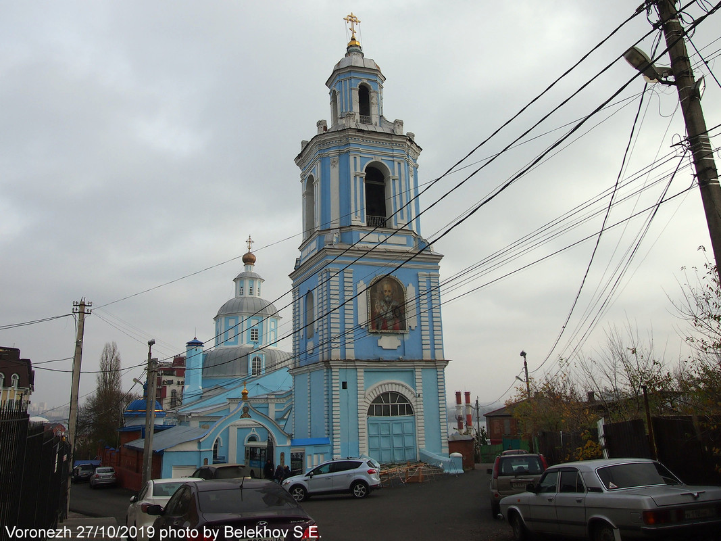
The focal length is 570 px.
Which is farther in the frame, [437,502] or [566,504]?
[437,502]

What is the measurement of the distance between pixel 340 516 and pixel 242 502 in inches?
374

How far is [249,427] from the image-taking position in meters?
27.0

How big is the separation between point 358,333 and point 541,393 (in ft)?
30.9

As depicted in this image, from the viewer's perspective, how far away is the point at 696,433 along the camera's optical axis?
35.2 feet

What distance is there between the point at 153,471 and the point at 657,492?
24603 millimetres

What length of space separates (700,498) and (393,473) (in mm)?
18554

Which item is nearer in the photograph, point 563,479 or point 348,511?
point 563,479

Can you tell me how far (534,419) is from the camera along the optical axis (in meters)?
28.4

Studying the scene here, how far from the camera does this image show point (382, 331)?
28547 millimetres

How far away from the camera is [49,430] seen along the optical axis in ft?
44.9

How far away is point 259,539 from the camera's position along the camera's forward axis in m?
6.33

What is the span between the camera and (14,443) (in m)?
7.52

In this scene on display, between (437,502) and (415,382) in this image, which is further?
(415,382)

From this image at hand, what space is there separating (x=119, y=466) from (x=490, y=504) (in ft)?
93.6

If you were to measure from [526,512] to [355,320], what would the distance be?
1835 cm

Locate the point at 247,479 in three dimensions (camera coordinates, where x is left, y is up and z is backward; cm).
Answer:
(162, -300, -816)

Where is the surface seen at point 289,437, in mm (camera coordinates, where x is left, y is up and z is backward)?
(3325, -7806, -26562)

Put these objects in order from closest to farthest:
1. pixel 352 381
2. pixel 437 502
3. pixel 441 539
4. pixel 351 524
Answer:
pixel 441 539
pixel 351 524
pixel 437 502
pixel 352 381

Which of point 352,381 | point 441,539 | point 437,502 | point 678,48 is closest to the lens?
point 678,48

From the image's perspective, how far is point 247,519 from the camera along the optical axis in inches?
255

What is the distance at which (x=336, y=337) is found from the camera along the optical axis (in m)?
27.9

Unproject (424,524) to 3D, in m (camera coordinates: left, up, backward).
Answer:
(-1.53, -6.04, -13.48)
